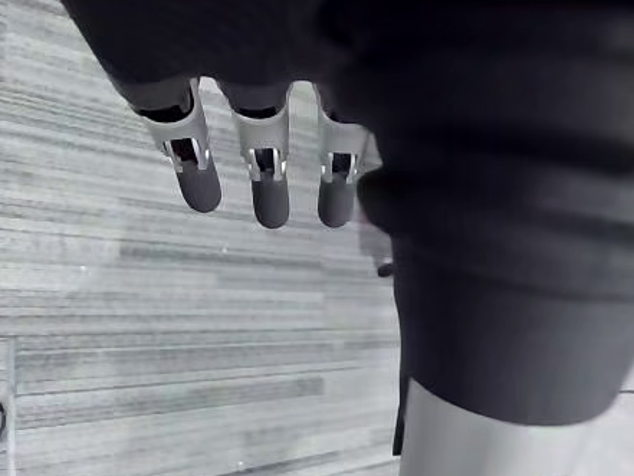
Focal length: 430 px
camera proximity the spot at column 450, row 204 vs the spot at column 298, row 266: the spot at column 450, row 204
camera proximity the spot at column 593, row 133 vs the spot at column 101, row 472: the spot at column 593, row 133
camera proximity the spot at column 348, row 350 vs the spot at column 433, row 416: the spot at column 433, row 416
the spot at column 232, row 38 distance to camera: 7.8 cm
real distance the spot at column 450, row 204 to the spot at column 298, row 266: 70.8 cm
